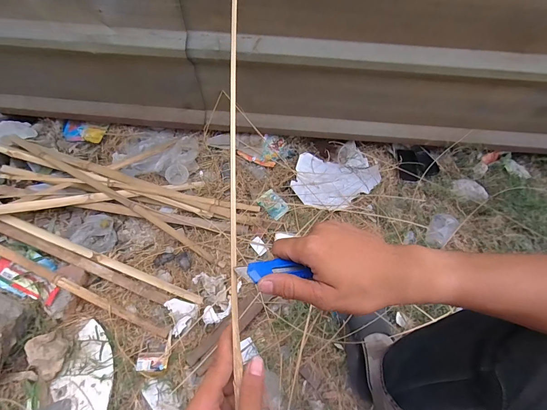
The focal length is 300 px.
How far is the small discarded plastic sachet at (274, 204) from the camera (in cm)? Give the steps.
Edges: (262, 194), (283, 215)
Actual size ≈ 9.5 cm
Apparent size = √((283 - 262)² + (215 - 194)²) = 30 px
Depth = focal length × actual size / apparent size = 300 × 9.5 / 30 = 95.0 cm
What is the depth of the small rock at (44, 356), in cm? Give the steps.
Edges: (48, 332), (48, 380)
Actual size ≈ 11.0 cm
Apparent size = 380 - 332 = 48 px
Depth = focal length × actual size / apparent size = 300 × 11.0 / 48 = 68.8 cm
